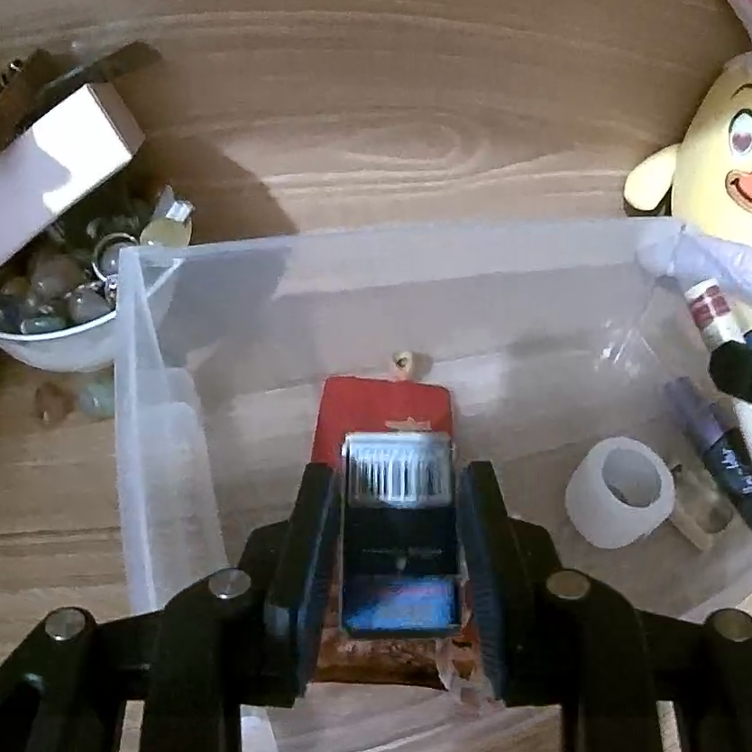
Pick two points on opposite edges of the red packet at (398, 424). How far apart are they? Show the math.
Actual span: about 5.5 cm
Edges: (317, 420), (455, 428)
Span in the image = sqrt((455 - 317)^2 + (428 - 420)^2) = 138 px
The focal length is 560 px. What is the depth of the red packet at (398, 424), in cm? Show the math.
Distance from the camera = focal length * actual span / span in the image = 560 * 5.5 / 138 = 22.3 cm
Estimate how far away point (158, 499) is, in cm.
12.2
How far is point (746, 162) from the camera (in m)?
0.251
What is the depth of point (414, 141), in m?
0.285
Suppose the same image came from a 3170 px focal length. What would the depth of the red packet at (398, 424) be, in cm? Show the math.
Distance from the camera = focal length * actual span / span in the image = 3170 * 5.5 / 138 = 126.3 cm
